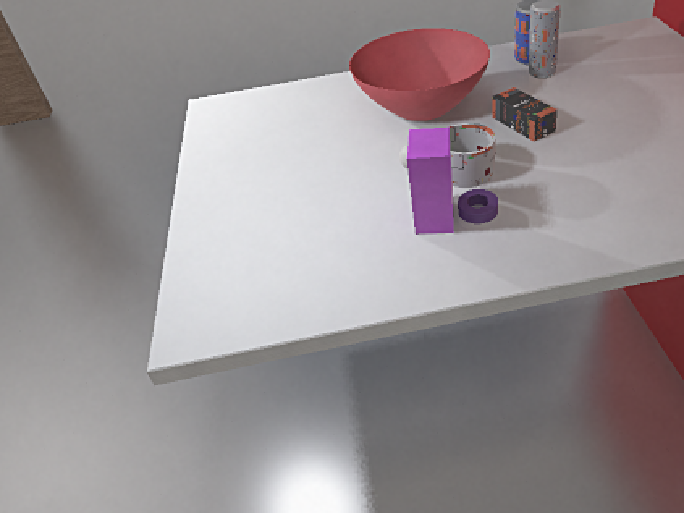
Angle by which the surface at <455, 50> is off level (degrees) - 58°
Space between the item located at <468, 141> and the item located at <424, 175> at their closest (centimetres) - 3.7 cm
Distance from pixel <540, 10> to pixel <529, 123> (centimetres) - 24.2 cm
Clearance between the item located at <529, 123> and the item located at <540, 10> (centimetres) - 12.1 cm
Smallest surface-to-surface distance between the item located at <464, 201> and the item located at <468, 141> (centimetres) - 3.0 cm
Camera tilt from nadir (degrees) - 49°
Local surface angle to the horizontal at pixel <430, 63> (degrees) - 49°
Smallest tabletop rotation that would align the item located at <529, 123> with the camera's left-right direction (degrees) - 61°
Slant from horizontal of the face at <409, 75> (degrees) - 46°
